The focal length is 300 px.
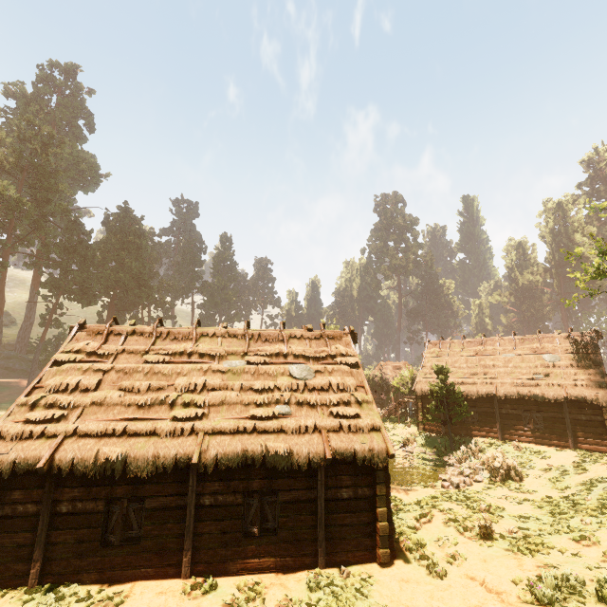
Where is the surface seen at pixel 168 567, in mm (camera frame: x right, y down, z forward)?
(-3931, 7683, 8828)

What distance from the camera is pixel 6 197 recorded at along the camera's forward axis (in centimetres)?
3338

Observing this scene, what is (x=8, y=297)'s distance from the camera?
77.4 meters

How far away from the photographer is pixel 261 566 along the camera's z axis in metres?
9.16

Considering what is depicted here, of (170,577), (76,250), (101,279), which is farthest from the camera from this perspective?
(101,279)

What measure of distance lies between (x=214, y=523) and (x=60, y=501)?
4.49 metres

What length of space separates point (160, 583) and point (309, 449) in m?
5.43

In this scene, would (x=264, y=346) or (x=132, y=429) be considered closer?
(x=132, y=429)

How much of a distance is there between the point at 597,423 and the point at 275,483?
21669 mm

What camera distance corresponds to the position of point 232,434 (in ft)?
32.4

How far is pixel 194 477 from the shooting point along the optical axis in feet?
30.6

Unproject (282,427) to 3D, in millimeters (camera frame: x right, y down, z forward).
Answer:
(-713, 4135, 10141)

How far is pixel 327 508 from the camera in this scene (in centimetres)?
975

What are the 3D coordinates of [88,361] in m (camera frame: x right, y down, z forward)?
(-8.38, 2.27, 11.84)

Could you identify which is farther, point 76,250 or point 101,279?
point 101,279

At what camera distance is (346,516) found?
978 centimetres

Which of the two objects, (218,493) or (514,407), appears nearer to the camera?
(218,493)

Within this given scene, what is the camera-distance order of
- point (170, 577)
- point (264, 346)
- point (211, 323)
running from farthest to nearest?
point (211, 323), point (264, 346), point (170, 577)

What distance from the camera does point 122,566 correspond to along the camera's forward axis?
8680 millimetres

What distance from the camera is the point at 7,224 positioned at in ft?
136

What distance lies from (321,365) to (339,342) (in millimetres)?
2014

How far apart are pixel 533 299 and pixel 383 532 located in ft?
264

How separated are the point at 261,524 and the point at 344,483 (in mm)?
2905
